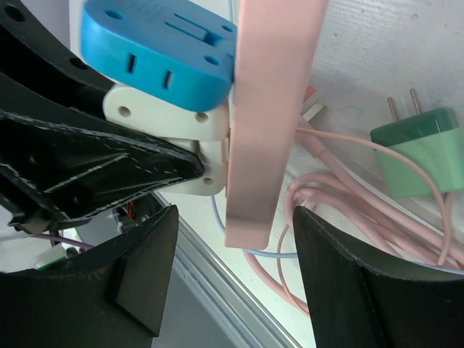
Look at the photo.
> If a laser pointer's dot moved from the blue plug block located at (168, 48) to the pink power strip on a screen displaying this picture, would it travel right or left?
right
> If this shot were printed on clear film and looked at from the back, would the pink power strip appear on the right or left of the blue plug block located at (168, 48)?
left
